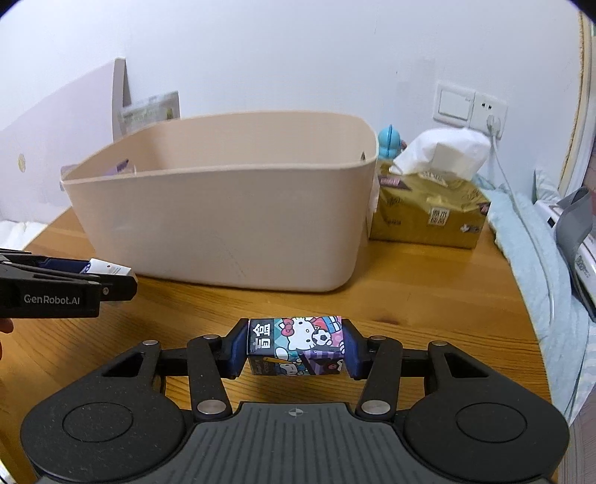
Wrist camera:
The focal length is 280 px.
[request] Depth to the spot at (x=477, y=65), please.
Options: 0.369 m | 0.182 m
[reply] 0.369 m
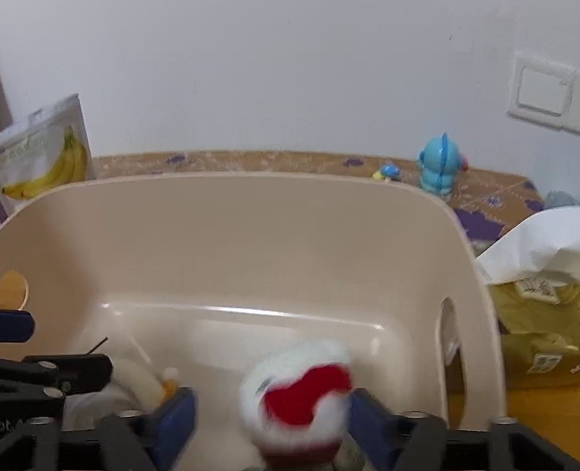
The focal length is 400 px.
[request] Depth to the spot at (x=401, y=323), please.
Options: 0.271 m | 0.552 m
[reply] 0.271 m
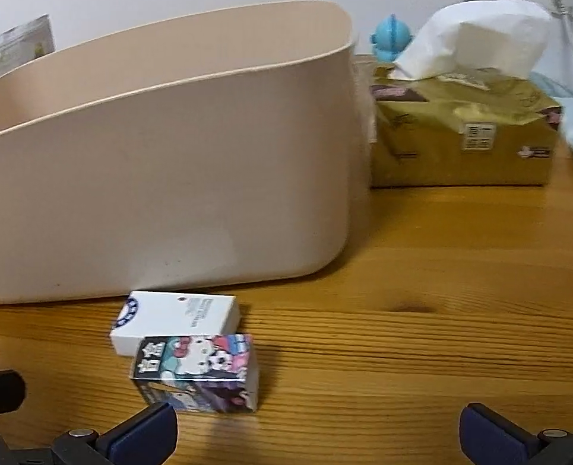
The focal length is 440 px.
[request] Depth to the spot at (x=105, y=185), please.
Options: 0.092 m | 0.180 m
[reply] 0.180 m
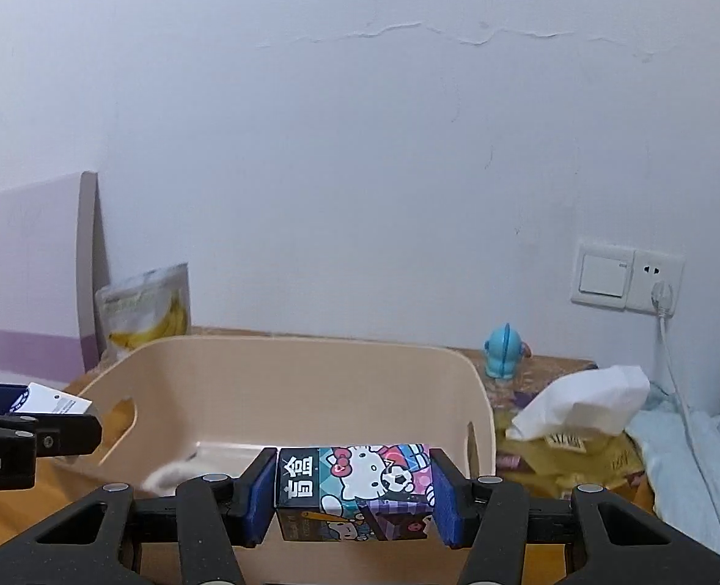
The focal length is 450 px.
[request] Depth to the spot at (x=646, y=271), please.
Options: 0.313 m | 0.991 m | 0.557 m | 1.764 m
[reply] 0.557 m
